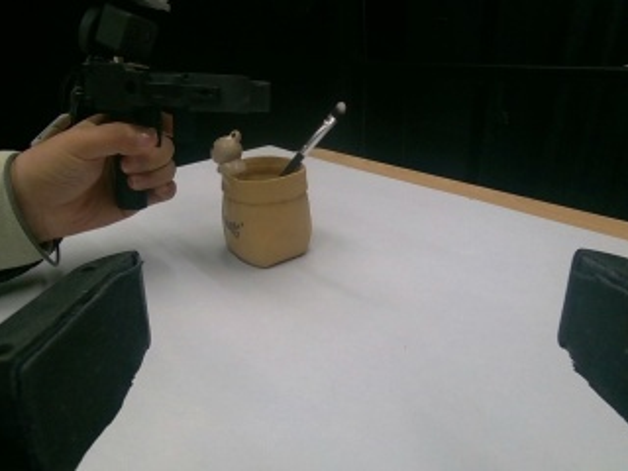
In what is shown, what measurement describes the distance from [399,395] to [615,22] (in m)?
1.824

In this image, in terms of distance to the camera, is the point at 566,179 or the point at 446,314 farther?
the point at 566,179

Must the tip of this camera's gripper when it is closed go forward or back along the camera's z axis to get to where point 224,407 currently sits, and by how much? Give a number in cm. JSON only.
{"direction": "forward", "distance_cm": 11.4}

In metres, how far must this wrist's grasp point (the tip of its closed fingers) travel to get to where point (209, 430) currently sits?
0.149

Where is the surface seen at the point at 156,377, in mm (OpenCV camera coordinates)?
(-92, 83, 247)

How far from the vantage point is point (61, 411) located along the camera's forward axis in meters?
0.061

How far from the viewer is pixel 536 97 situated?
66.21 inches

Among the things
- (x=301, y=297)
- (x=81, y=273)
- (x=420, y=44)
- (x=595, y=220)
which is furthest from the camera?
(x=420, y=44)

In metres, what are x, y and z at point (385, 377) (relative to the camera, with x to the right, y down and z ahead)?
(0.041, 0.081, 0.242)

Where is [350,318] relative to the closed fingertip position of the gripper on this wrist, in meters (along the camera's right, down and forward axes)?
(0.016, 0.051, 0.180)

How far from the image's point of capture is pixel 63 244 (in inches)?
16.31

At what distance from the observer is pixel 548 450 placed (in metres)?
0.195

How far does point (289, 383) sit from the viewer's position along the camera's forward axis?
240mm

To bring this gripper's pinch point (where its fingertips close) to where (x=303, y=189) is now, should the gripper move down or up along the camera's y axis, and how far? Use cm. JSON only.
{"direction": "up", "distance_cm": 4.4}

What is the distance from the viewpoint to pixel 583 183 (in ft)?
5.919

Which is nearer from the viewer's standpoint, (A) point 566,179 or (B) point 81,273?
(B) point 81,273

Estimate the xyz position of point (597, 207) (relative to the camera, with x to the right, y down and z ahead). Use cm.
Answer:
(121.4, -12.2, 181.5)

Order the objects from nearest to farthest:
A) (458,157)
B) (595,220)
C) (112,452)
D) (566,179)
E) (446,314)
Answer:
(112,452) < (446,314) < (595,220) < (458,157) < (566,179)

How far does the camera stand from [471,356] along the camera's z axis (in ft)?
0.835

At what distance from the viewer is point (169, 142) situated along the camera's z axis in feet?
1.109

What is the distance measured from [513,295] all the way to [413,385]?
0.407 feet

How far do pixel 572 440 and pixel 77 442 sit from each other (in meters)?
0.218

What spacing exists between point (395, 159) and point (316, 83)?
50.8cm

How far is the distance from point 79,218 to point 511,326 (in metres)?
0.328

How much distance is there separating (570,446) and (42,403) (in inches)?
8.76

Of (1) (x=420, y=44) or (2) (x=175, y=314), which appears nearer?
(2) (x=175, y=314)

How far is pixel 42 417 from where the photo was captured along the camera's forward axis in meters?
0.057
